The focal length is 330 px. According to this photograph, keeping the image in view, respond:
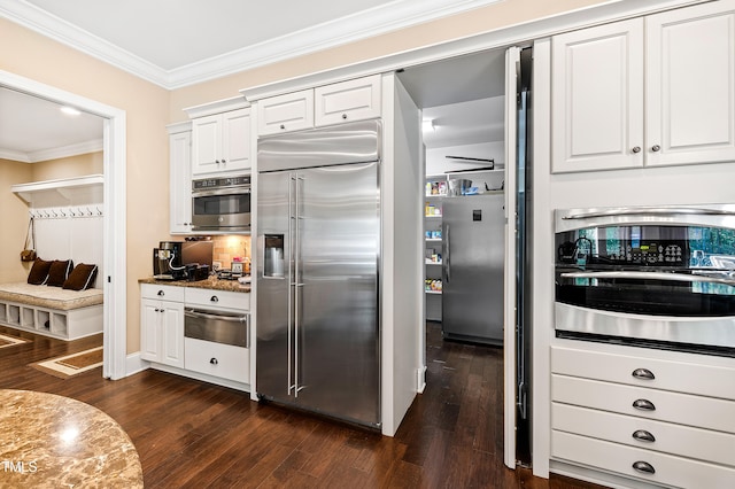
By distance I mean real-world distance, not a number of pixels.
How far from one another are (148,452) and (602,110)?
10.7ft

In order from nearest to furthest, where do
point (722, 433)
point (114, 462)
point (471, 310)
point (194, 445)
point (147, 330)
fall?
1. point (114, 462)
2. point (722, 433)
3. point (194, 445)
4. point (147, 330)
5. point (471, 310)

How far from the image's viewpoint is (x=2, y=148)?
18.2 feet

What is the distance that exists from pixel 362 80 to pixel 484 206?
8.23 feet

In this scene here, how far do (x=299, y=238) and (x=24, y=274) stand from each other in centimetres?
653

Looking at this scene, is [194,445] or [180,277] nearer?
[194,445]

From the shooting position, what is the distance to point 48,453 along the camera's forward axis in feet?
2.19

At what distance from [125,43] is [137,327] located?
265cm

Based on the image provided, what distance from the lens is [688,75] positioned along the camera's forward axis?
156 centimetres

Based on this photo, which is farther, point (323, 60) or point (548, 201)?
point (323, 60)

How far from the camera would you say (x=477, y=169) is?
4.85 meters

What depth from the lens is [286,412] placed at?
8.20 ft

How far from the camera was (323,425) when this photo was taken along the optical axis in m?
2.32

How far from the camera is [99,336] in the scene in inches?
175

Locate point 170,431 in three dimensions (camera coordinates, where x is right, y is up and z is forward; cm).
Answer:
(-135, -128, 225)

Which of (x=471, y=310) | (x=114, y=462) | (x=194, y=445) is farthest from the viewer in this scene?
(x=471, y=310)

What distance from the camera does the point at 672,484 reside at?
5.23ft

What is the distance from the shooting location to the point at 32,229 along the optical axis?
5.83m

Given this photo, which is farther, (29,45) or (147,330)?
(147,330)

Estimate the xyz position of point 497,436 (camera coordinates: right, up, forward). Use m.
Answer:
(0.87, -1.29, 2.19)

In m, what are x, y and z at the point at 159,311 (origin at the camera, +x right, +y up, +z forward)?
(-1.97, -0.63, 3.08)

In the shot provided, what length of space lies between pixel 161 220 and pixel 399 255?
2.69 m

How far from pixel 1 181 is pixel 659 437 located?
9.01 metres
